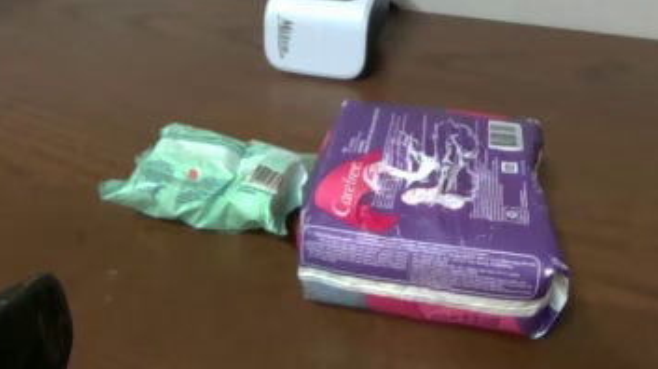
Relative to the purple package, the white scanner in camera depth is farther.
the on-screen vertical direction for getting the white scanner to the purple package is down
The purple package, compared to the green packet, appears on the right side in the image.
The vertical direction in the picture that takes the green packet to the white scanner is up.
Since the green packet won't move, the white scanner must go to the left in the image to meet it.
